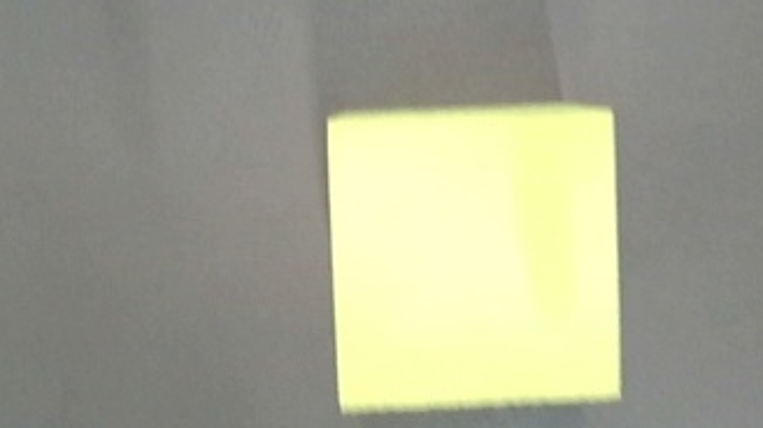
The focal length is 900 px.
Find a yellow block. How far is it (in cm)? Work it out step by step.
Position in the image: (473, 215)
Edges: (469, 108), (481, 405)
Span in pixels = √((481 - 469)² + (405 - 108)²) = 297 px
Real span ≈ 6.6 cm
Depth = focal length × real span / span in pixels = 900 × 6.6 / 297 = 20.0 cm
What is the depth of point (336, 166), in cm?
19.4
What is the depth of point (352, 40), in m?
0.25
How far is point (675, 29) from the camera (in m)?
0.25
